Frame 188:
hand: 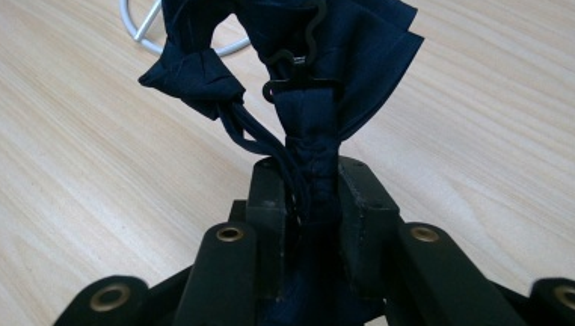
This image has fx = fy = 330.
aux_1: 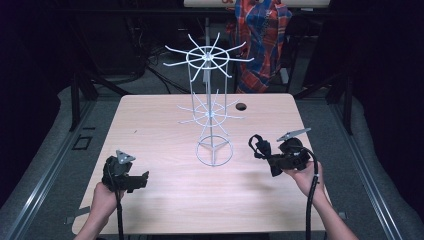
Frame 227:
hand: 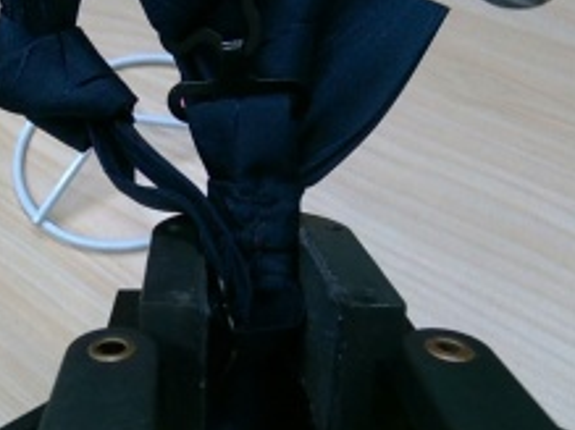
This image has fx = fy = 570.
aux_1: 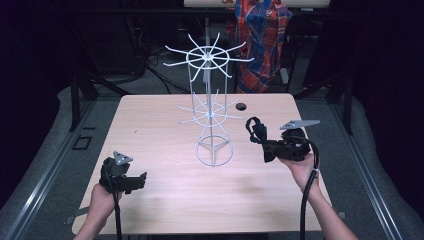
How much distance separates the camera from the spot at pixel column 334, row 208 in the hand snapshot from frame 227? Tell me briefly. Its depth is about 29.2 cm.
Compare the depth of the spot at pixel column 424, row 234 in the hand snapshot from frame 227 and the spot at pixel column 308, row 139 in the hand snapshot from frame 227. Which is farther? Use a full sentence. It's the spot at pixel column 424, row 234 in the hand snapshot from frame 227.
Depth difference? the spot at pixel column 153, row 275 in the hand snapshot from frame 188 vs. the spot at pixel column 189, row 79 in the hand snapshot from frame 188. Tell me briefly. That's about 10.6 cm.
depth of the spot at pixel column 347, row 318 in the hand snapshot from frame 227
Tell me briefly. It's about 7.5 cm away.
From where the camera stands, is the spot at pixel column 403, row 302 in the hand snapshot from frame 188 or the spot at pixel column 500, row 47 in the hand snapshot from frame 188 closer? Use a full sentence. The spot at pixel column 403, row 302 in the hand snapshot from frame 188 is nearer.
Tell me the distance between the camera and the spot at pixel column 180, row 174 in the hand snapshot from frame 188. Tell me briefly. Looks like 21.3 cm.
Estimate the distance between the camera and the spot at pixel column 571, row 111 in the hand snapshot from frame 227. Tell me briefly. Somewhere near 32.2 cm.
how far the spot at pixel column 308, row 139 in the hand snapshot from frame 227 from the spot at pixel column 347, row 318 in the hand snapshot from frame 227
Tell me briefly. I get 3.4 cm.
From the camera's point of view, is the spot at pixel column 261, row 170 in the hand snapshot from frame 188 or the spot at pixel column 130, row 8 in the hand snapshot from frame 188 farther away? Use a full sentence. That would be the spot at pixel column 130, row 8 in the hand snapshot from frame 188.
